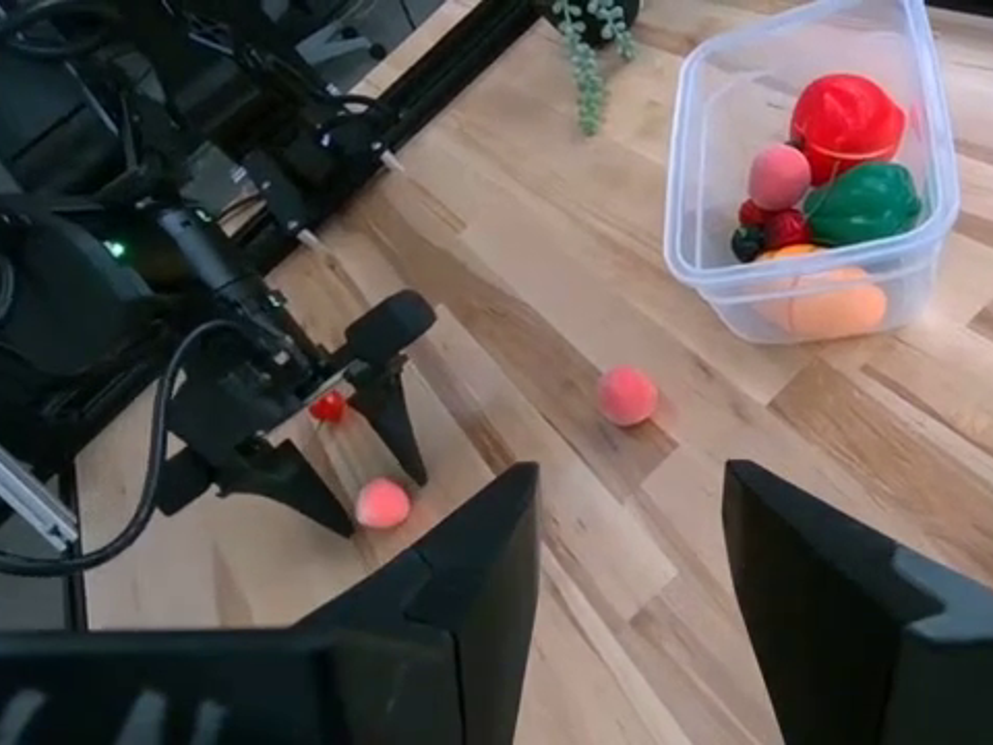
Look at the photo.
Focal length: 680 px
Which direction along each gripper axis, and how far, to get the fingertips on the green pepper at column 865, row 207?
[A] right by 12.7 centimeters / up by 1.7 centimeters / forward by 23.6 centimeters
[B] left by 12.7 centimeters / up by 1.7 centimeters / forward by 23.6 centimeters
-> A
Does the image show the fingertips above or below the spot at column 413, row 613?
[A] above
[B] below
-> A
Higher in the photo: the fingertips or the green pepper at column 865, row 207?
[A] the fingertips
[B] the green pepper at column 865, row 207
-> B
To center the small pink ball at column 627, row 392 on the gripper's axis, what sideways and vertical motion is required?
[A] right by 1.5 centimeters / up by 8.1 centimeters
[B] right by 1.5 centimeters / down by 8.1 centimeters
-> B
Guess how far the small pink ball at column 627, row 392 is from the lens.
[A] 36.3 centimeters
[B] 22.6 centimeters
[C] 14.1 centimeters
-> A
